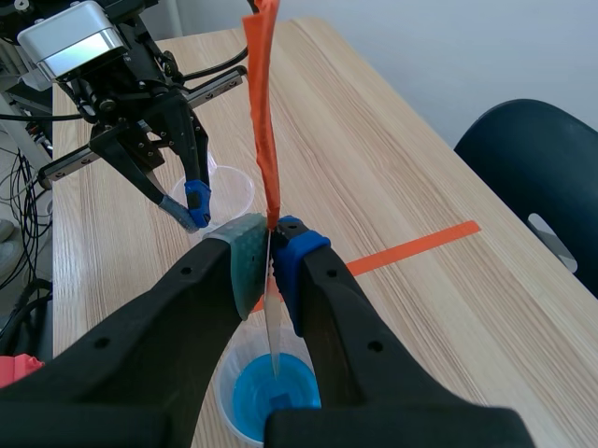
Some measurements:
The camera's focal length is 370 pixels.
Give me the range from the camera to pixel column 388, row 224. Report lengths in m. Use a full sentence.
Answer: Relative to the camera, pixel column 388, row 224 sits at a depth of 0.496 m.
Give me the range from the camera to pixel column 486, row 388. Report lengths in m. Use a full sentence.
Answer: Relative to the camera, pixel column 486, row 388 sits at a depth of 0.370 m.
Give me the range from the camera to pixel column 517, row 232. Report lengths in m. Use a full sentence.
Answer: Relative to the camera, pixel column 517, row 232 sits at a depth of 0.489 m.
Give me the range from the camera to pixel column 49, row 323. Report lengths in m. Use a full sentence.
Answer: Relative to the camera, pixel column 49, row 323 sits at a depth of 0.664 m.
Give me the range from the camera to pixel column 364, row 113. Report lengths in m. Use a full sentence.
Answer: Relative to the camera, pixel column 364, row 113 sits at a depth of 0.644 m.
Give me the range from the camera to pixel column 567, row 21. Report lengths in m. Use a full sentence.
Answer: Relative to the camera, pixel column 567, row 21 sits at a depth of 0.680 m.
